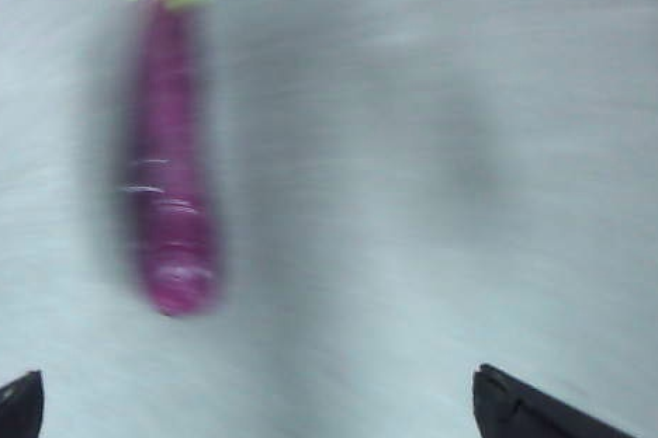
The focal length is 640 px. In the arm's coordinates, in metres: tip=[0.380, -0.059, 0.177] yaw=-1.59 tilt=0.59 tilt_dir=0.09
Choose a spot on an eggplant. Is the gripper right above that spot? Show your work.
Eggplant: at (173, 228)
Going straight down, the gripper lands at: (289, 399)
Offset right in the picture ≈ -0.046 m
Offset up in the picture ≈ 0.072 m
Picture right, in the arm's axes = (cos(yaw), sin(yaw)) = (cos(-1.59), sin(-1.59)) = (-0.019, -1.000)
Picture up, in the arm's axes = (-sin(yaw), cos(yaw)) = (1.000, -0.019)
Move = offset right × picture right + offset up × picture up = -0.046 × (-0.019, -1.000) + 0.072 × (1.000, -0.019) = (0.073, 0.045) m
Target = tip + move = (0.380, -0.059) + (0.073, 0.045) = (0.453, -0.014) m
Distance to move = √(0.073² + 0.045²) = 0.086 m
Lined up (within 0.02 m)? 0.086 ≥ 0.02, so no
